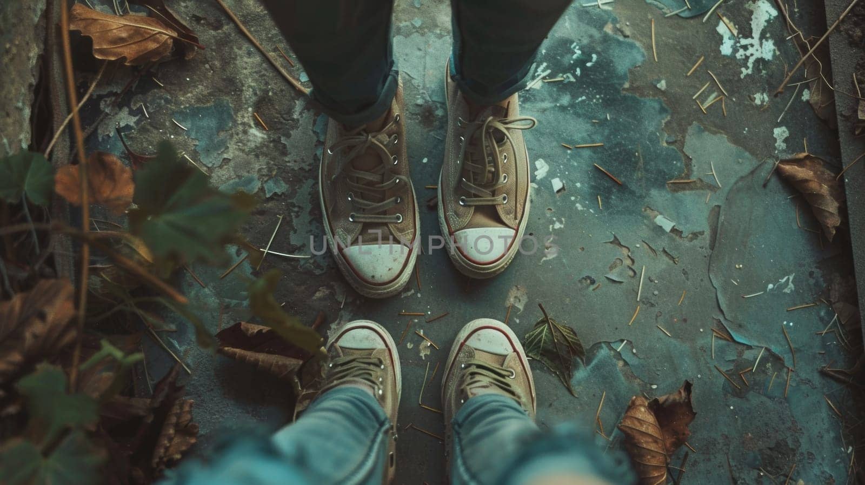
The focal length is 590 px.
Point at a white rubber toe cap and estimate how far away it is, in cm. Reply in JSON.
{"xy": [376, 261], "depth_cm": 69.0}
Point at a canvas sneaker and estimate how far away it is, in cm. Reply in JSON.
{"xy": [370, 203], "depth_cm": 69.1}
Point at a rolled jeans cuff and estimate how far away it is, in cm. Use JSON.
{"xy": [366, 112], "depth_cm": 60.6}
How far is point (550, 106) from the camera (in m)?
0.79
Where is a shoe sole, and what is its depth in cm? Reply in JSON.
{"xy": [450, 240], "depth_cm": 71.5}
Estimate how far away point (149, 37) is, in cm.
71.9
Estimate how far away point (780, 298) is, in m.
0.76
